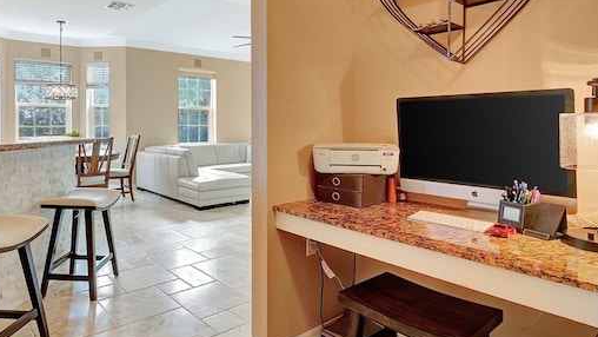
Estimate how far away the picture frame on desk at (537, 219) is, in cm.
138.8
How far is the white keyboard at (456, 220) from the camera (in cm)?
155.6
